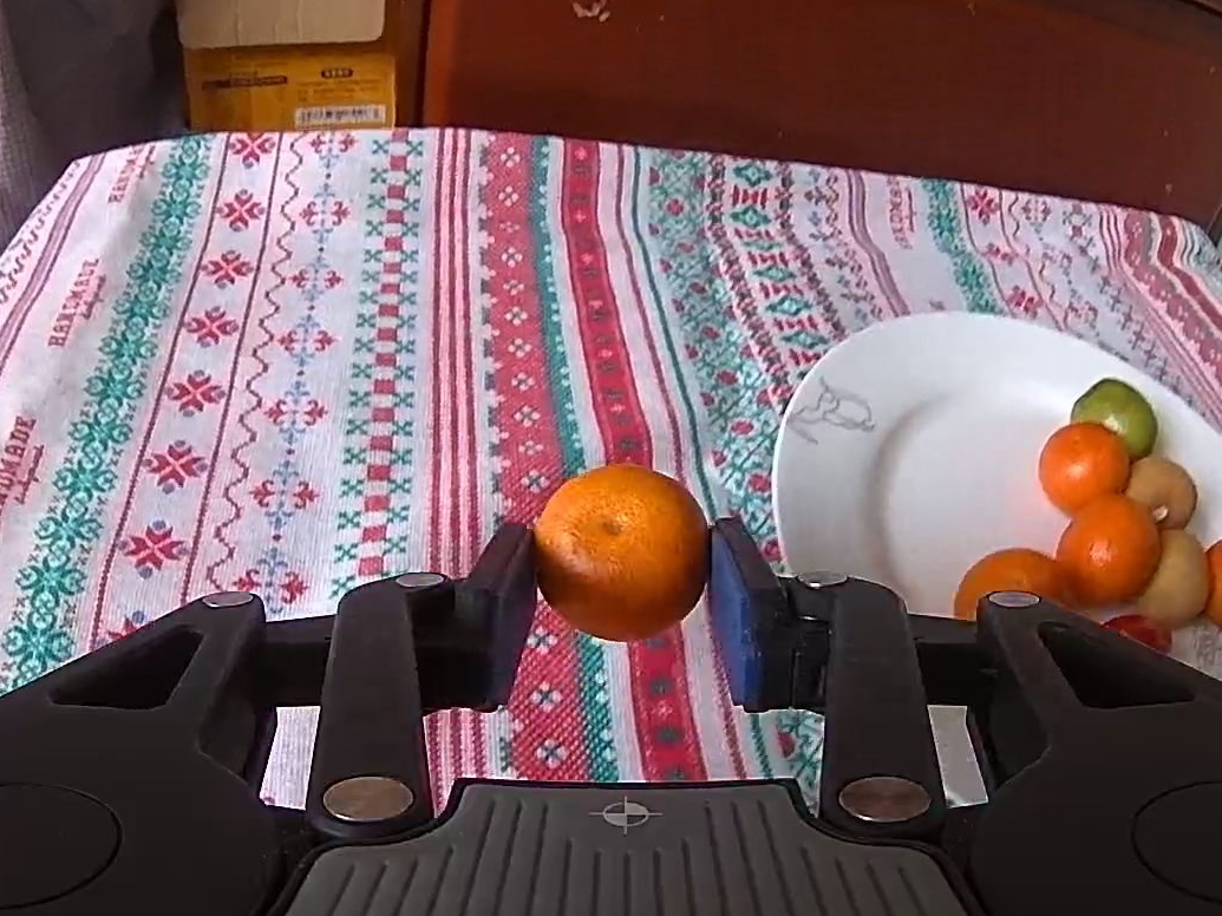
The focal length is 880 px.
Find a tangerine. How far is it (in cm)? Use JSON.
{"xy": [623, 535], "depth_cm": 13.5}
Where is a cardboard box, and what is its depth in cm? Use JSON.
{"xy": [282, 2], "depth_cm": 42.1}
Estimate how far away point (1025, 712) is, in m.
0.072
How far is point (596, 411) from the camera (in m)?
0.259
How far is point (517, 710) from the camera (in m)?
0.185
